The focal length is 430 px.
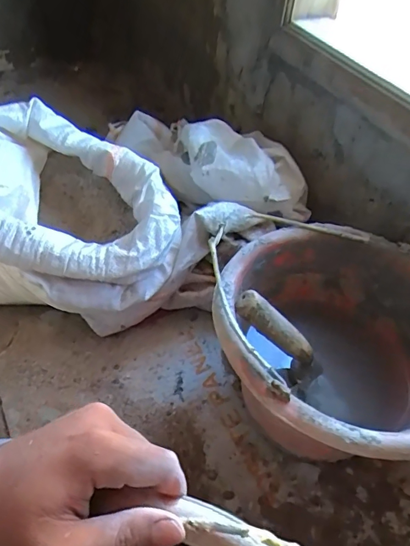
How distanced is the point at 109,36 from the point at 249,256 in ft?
3.19

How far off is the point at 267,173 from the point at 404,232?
199mm

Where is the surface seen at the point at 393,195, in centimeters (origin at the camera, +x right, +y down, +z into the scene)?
(24.3, -10.0, 55.3)

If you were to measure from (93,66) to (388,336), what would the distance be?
3.747 ft

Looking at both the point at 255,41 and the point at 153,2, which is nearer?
the point at 255,41

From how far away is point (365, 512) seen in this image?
0.52 meters

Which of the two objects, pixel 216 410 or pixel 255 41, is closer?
pixel 216 410

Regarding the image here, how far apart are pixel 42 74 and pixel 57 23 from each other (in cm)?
27.7

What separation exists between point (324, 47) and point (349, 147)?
0.14 metres

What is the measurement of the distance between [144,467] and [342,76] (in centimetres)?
52.8

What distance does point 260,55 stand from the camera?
2.252ft

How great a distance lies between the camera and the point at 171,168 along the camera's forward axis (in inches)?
28.80

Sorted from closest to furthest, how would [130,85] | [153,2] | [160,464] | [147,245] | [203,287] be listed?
[160,464] → [147,245] → [203,287] → [153,2] → [130,85]

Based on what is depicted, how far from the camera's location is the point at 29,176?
550 mm

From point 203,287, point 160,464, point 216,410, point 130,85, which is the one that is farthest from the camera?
point 130,85

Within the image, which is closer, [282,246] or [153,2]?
[282,246]

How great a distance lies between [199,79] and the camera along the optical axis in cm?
91.5

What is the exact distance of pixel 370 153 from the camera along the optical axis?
560 mm

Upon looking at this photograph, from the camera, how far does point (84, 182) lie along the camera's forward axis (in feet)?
2.28

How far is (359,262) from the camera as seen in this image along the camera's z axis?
559 millimetres

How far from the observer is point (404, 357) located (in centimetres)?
53.1

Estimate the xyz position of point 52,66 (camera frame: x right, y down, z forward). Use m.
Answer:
(-0.403, -0.547, 1.133)

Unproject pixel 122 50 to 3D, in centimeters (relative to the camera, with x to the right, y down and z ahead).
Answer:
(-22.4, -60.2, 115.9)
